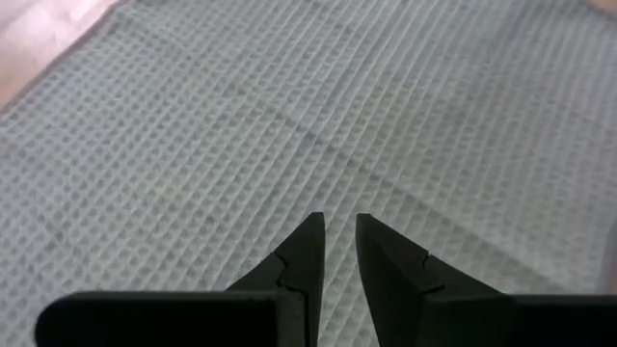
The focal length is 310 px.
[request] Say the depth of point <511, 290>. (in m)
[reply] It's 0.155 m away.
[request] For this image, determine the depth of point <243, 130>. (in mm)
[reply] Close to 187 mm.
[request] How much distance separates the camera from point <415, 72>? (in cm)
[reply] I'd estimate 19.8 cm.
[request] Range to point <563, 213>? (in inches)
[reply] It's about 6.5 in away.
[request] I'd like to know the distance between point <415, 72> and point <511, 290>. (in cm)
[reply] The distance is about 13.5 cm.
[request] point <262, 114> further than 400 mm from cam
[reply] No.
